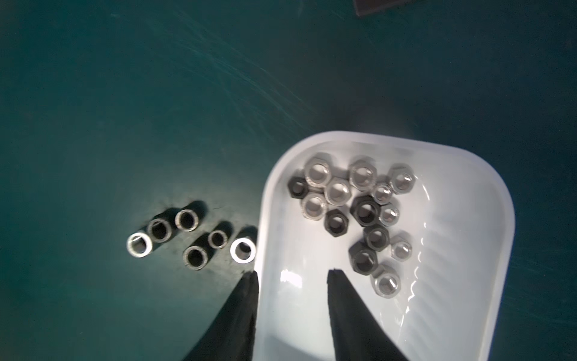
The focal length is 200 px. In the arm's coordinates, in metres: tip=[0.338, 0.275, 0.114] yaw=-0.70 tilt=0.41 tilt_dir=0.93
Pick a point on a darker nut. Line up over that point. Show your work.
Darker nut: pixel (365, 209)
Spot straight below the gripper: (290, 226)
Gap right in the picture ≈ 0.070 m
Gap up in the picture ≈ 0.017 m
Picture right, in the arm's axes = (cos(yaw), sin(yaw)) = (cos(-0.70), sin(-0.70)) = (0.765, -0.644)
Picture up, in the arm's axes = (-sin(yaw), cos(yaw)) = (0.644, 0.765)
Move = gap right · picture right + gap up · picture up = 0.070 · (0.765, -0.644) + 0.017 · (0.644, 0.765) = (0.064, -0.032) m
Target = tip + move = (0.338, 0.275) + (0.064, -0.032) = (0.402, 0.243) m
Distance to move = √(0.064² + (-0.032)²) = 0.072 m
Already lined up (within 0.02 m)? 0.072 ≥ 0.02, so no
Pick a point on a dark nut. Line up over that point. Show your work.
Dark nut: pixel (375, 233)
Spot straight below the gripper: (290, 226)
Gap right in the picture ≈ 0.082 m
Gap up in the picture ≈ -0.006 m
Picture right, in the arm's axes = (cos(yaw), sin(yaw)) = (cos(-0.70), sin(-0.70)) = (0.765, -0.644)
Picture up, in the arm's axes = (-sin(yaw), cos(yaw)) = (0.644, 0.765)
Move = gap right · picture right + gap up · picture up = 0.082 · (0.765, -0.644) + (-0.006) · (0.644, 0.765) = (0.059, -0.057) m
Target = tip + move = (0.338, 0.275) + (0.059, -0.057) = (0.397, 0.218) m
Distance to move = √(0.059² + (-0.057)²) = 0.082 m
Already lined up (within 0.02 m)? 0.082 ≥ 0.02, so no
